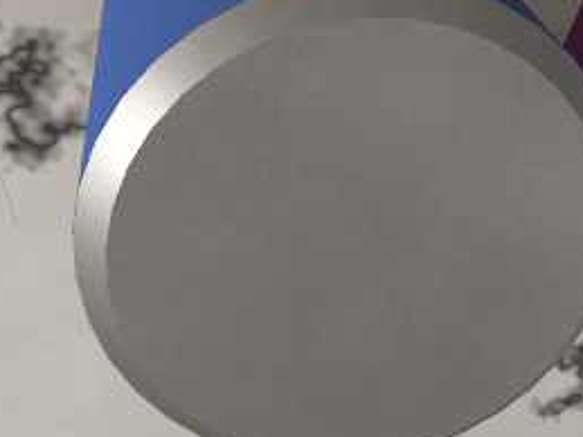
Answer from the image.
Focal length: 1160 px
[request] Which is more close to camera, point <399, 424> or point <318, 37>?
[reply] point <318, 37>
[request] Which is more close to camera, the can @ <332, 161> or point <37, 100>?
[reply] the can @ <332, 161>
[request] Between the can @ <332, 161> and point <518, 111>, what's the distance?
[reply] 1.0 in
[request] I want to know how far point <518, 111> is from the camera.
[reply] 5.7 in
